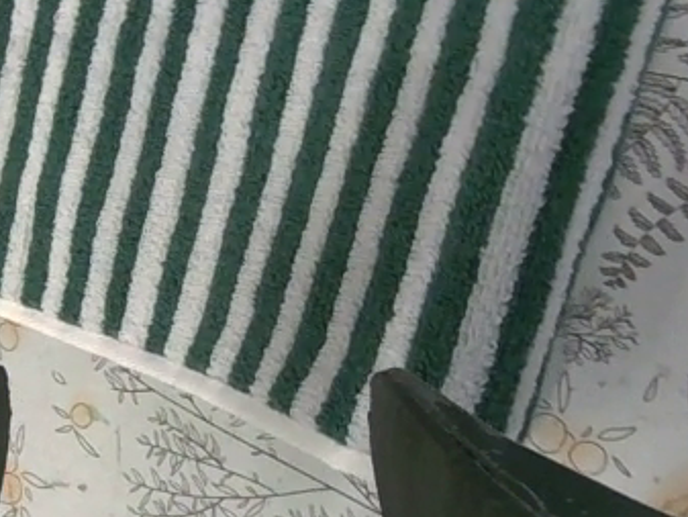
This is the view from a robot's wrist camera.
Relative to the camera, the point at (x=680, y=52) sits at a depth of 21.6 cm.
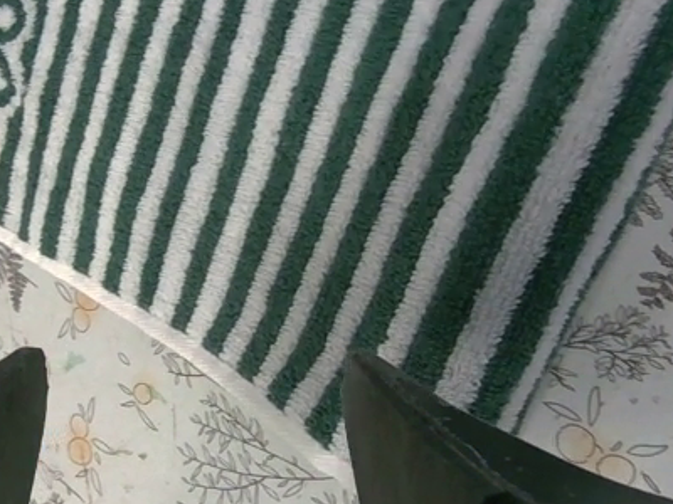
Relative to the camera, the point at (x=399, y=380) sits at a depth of 12.4 cm.
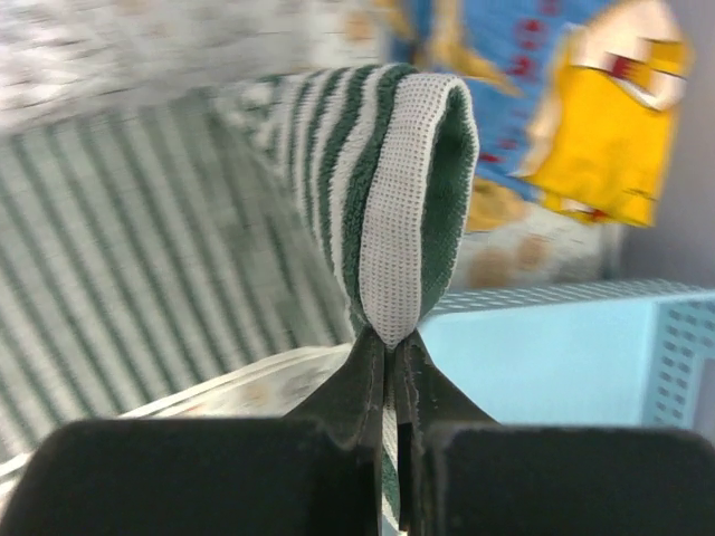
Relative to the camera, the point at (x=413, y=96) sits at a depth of 11.7 cm.
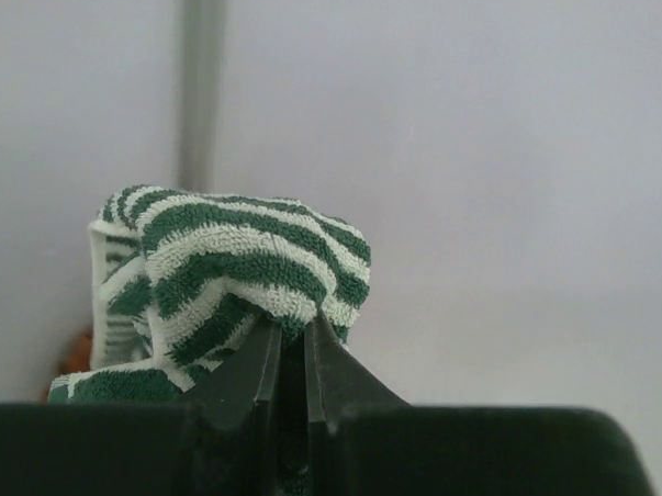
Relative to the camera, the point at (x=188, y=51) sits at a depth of 43.5 cm.
